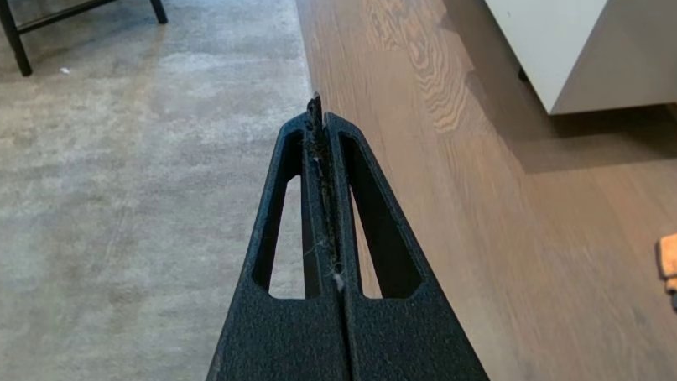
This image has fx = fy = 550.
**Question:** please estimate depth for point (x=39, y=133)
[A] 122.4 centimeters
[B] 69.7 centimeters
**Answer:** A

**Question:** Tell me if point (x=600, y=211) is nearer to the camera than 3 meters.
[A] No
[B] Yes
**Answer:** B

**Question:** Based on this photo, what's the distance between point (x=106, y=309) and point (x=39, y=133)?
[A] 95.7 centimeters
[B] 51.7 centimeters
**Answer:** B

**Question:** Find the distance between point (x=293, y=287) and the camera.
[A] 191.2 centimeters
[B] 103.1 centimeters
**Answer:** B

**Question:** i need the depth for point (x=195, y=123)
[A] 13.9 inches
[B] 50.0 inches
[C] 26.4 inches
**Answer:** B

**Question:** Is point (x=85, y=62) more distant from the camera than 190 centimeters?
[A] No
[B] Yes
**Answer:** A

